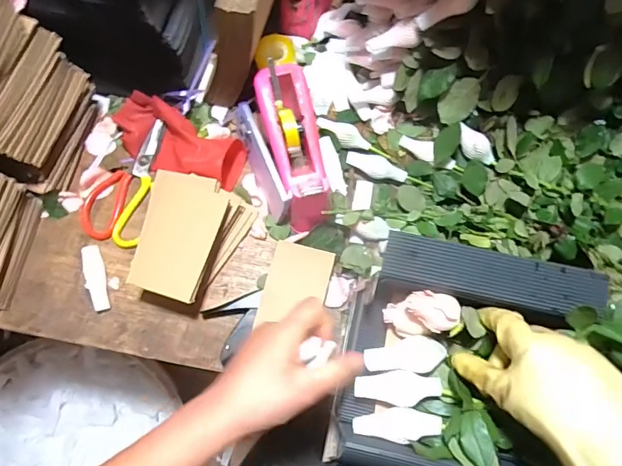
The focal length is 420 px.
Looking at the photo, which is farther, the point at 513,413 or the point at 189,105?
the point at 189,105

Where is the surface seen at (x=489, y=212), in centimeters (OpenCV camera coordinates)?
(23.8, -2.8, 55.8)

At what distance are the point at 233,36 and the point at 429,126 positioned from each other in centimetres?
30.2

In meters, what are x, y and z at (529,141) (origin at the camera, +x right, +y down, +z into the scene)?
(0.302, -0.126, 0.578)

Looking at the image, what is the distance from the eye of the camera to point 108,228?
0.571 meters

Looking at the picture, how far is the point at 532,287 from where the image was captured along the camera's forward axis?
0.390m

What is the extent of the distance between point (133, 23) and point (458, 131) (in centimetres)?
42.4

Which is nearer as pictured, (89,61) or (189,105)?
(89,61)

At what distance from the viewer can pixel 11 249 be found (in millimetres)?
532

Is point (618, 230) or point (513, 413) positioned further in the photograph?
point (618, 230)

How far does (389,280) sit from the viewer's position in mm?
395

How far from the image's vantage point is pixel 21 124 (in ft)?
1.596

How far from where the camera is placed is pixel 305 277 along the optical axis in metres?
0.544

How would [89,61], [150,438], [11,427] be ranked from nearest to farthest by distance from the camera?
[150,438] < [89,61] < [11,427]

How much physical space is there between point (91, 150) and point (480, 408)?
603 mm

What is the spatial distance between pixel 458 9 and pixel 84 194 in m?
0.530

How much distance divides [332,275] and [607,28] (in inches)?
16.64

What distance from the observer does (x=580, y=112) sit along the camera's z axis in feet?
1.810

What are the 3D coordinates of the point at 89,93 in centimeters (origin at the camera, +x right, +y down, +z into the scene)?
(-30.1, -18.9, 56.7)

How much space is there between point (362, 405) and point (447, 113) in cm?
38.9

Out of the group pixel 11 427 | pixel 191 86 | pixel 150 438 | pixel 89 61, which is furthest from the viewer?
pixel 11 427

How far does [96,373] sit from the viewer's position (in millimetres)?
948

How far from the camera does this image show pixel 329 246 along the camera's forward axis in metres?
0.576
